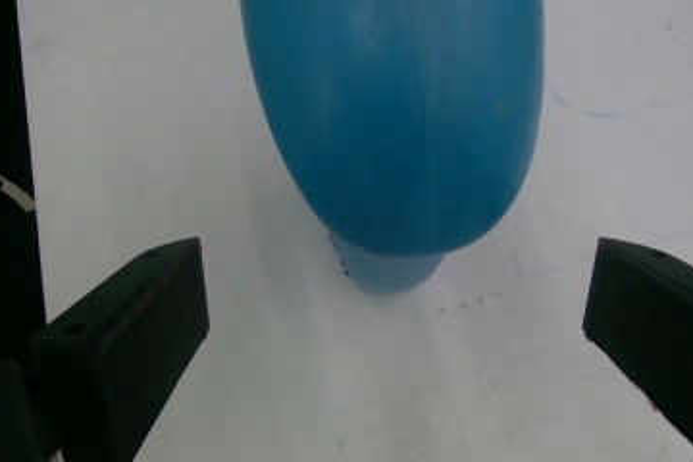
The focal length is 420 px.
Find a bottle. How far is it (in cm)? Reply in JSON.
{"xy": [395, 135], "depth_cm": 6.5}
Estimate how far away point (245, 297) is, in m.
0.222
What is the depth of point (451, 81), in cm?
6.2
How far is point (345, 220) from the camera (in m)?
0.077
